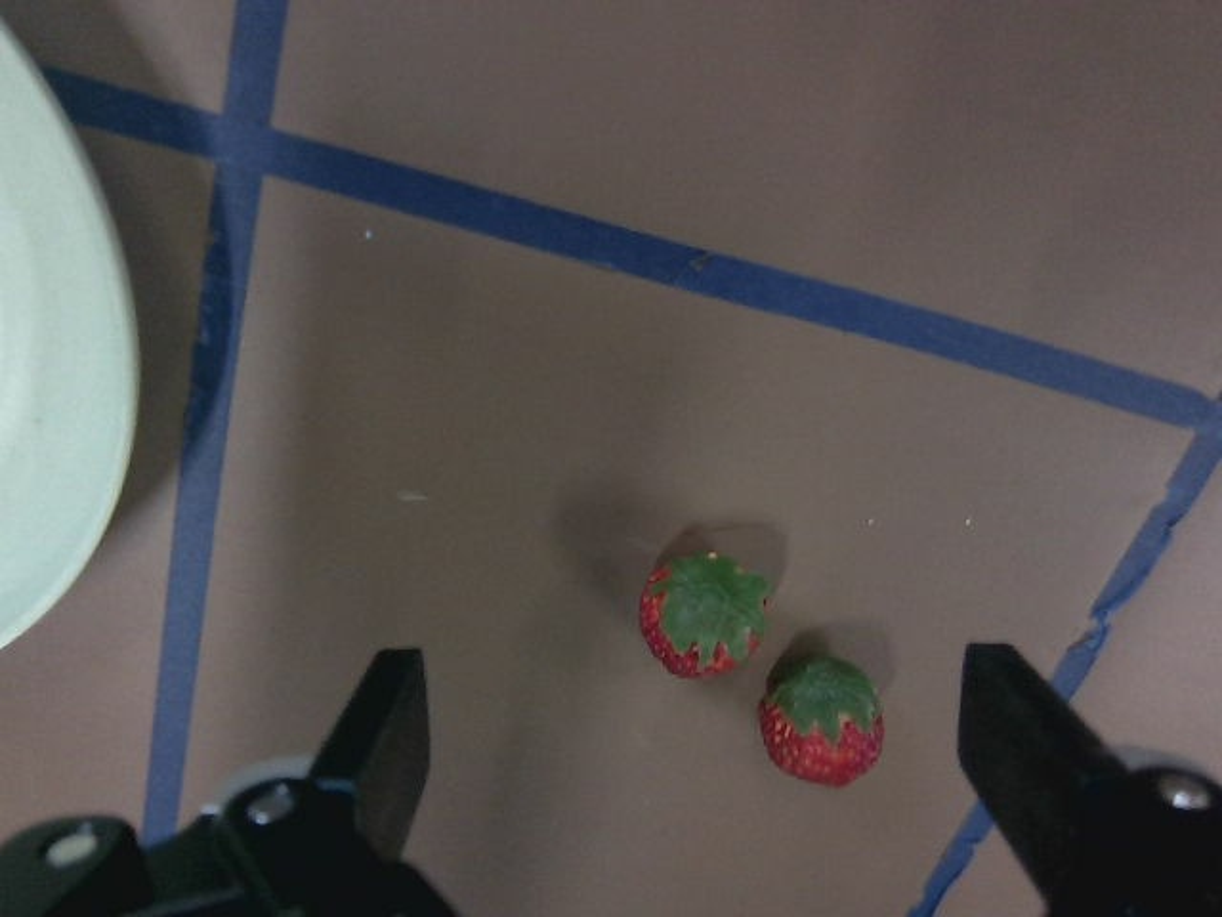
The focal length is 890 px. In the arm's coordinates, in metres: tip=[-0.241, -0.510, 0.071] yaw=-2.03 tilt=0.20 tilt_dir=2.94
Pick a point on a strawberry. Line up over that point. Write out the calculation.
Strawberry: pixel (821, 711)
Going straight down, the gripper lands at: (662, 499)
Error right in the image ≈ 0.038 m
Error up in the image ≈ -0.050 m
Image right, in the arm's axes = (cos(yaw), sin(yaw)) = (cos(-2.03), sin(-2.03)) = (-0.443, -0.896)
Image up, in the arm's axes = (-sin(yaw), cos(yaw)) = (0.896, -0.443)
Move = error right × image right + error up × image up = 0.038 × (-0.443, -0.896) + (-0.050) × (0.896, -0.443) = (-0.062, -0.012) m
Goal = tip + move = (-0.241, -0.510) + (-0.062, -0.012) = (-0.303, -0.522) m
Distance to move = √((-0.062)² + (-0.012)²) = 0.063 m
Already lined up (within 0.02 m)? 0.063 ≥ 0.02, so no
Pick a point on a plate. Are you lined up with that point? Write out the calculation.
Plate: pixel (69, 358)
Going straight down, the gripper lands at: (662, 499)
Error right in the image ≈ -0.125 m
Error up in the image ≈ 0.048 m
Image right, in the arm's axes = (cos(yaw), sin(yaw)) = (cos(-2.03), sin(-2.03)) = (-0.443, -0.896)
Image up, in the arm's axes = (-sin(yaw), cos(yaw)) = (0.896, -0.443)
Move = error right × image right + error up × image up = -0.125 × (-0.443, -0.896) + 0.048 × (0.896, -0.443) = (0.098, 0.091) m
Goal = tip + move = (-0.241, -0.510) + (0.098, 0.091) = (-0.143, -0.419) m
Distance to move = √(0.098² + 0.091²) = 0.134 m
Lined up (within 0.02 m)? 0.134 ≥ 0.02, so no
